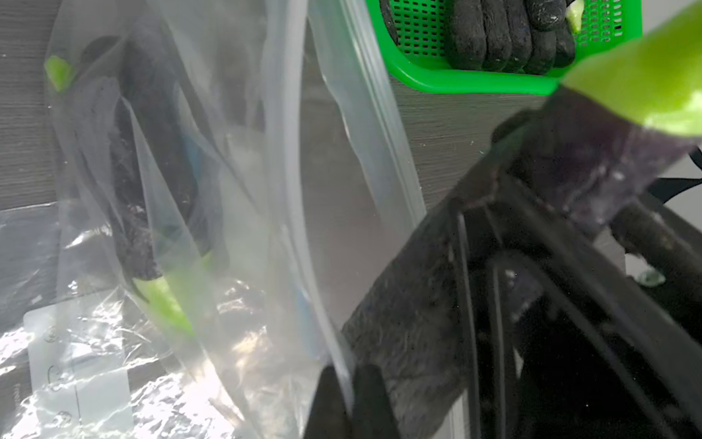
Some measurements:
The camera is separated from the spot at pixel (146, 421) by 13.0in.
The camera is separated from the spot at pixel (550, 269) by 3.6in.
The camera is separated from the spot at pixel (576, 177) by 3.3in.
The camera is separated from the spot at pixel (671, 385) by 3.3in.
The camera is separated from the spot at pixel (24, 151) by 10.6in.
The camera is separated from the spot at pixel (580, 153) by 3.2in.
